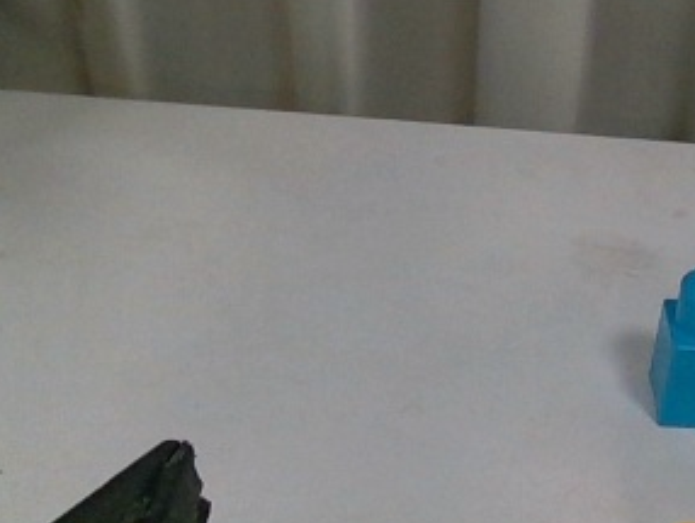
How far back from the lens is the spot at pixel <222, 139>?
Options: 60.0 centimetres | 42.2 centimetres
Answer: 60.0 centimetres
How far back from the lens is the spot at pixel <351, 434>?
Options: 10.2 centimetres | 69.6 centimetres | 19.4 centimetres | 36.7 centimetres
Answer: 36.7 centimetres
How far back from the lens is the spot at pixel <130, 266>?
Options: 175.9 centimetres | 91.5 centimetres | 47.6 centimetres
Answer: 47.6 centimetres
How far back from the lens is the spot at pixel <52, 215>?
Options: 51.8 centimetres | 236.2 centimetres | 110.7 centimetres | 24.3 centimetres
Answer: 51.8 centimetres
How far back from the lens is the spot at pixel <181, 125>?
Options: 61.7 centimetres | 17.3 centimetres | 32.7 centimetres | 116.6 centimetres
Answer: 61.7 centimetres
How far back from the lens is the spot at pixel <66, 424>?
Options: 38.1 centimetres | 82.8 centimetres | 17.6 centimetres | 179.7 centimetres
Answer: 38.1 centimetres
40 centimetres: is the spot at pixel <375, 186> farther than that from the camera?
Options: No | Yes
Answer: Yes
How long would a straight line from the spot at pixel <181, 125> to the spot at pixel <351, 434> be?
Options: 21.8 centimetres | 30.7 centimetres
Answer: 30.7 centimetres
